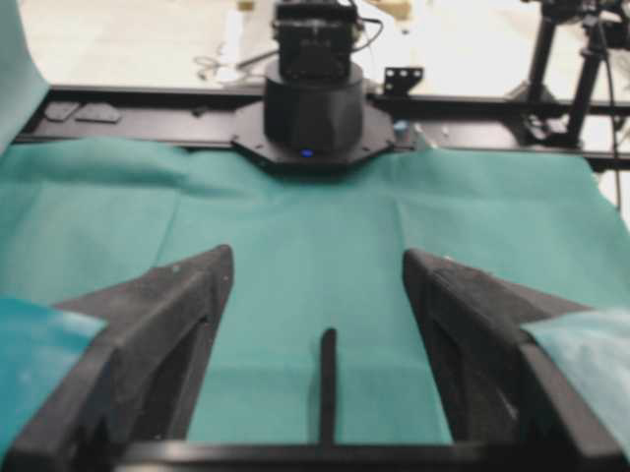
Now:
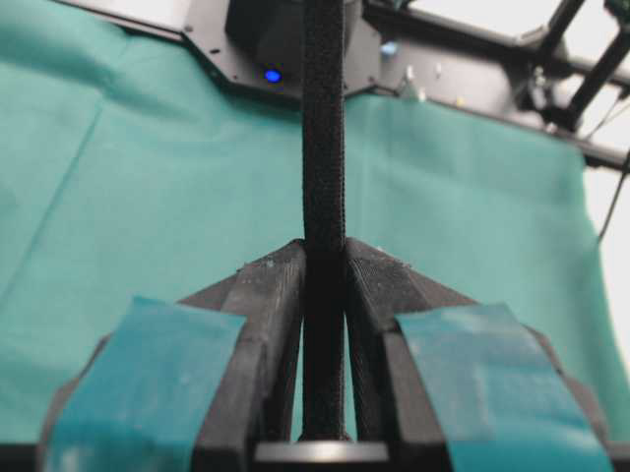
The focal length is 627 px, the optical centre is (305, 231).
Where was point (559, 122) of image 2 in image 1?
[562, 145]
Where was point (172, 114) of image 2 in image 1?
[235, 194]
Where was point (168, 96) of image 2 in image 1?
[229, 184]
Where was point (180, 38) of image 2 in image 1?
[231, 145]
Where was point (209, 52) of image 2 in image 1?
[254, 148]
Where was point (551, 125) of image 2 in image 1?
[555, 148]
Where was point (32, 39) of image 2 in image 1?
[118, 166]
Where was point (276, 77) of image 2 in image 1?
[310, 153]
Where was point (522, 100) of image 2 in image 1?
[524, 138]
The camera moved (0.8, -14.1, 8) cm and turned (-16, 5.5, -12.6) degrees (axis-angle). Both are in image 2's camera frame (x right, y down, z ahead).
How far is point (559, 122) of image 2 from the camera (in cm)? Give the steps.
In image 1: (562, 145)
Lens distortion: small
With the camera's turn undone = (562, 145) rotated by (16, -5.5, 12.6) degrees = (541, 19)
Shift in y = 19 - 122 = -103 px
Pixels from centre = 19 - 231 = -212 px
Depth = (focal length * move down - pixels from centre * move ahead) / shift = (627 * (-14.1) - (-212) * 8) / (-103) = (-8840.7 - (-1696)) / (-103) = -7144.7 / (-103) = 69.4 cm
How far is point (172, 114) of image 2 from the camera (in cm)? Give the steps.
In image 1: (235, 194)
Lens distortion: small
With the camera's turn undone = (235, 194) rotated by (16, -5.5, 12.6) degrees = (198, -13)
Shift in y = -13 - 114 = -127 px
Pixels from centre = -13 - 231 = -244 px
Depth = (focal length * move down - pixels from centre * move ahead) / shift = (627 * (-14.1) - (-244) * 8) / (-127) = (-8840.7 - (-1952)) / (-127) = -6888.7 / (-127) = 54.2 cm
